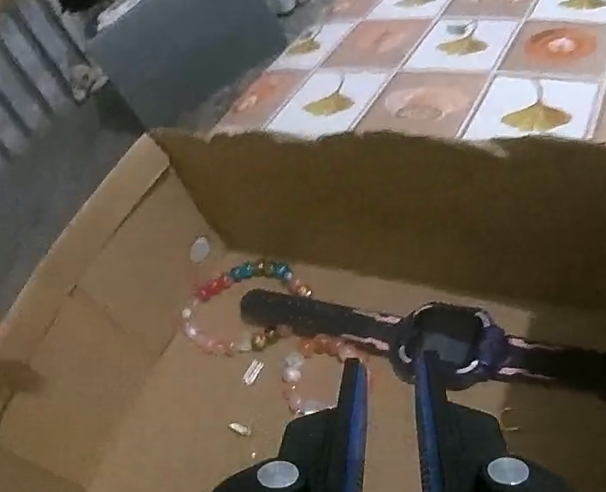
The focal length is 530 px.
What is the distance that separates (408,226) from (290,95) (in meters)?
0.293

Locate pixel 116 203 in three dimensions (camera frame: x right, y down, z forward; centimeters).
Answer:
(-11.5, -2.5, 30.7)

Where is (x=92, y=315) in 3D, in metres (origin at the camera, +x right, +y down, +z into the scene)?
(-0.135, 0.043, 0.313)

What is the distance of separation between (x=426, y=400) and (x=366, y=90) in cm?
40.2

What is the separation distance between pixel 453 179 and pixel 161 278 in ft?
0.701

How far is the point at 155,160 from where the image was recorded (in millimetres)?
321

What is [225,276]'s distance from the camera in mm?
365

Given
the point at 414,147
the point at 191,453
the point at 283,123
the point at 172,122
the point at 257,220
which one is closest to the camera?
the point at 414,147

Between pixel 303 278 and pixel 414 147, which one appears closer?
pixel 414 147

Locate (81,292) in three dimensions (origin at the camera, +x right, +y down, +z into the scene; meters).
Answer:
(-0.138, 0.028, 0.303)

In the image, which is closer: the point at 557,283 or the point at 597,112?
the point at 557,283

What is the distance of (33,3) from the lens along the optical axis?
6.984ft

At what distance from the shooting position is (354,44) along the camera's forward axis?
0.526m

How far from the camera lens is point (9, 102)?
2200 millimetres

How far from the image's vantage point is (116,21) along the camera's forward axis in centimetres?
137.4

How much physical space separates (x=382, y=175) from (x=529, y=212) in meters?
0.069

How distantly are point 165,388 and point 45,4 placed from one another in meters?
2.537

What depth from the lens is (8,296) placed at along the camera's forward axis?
148.7cm

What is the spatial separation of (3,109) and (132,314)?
2397mm

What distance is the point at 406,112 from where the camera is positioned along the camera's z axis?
1.353ft

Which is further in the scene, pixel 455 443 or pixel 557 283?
pixel 557 283

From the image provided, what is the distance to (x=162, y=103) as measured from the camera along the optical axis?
1.599m

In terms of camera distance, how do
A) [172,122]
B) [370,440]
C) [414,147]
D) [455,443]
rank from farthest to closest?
[172,122] > [370,440] > [414,147] > [455,443]
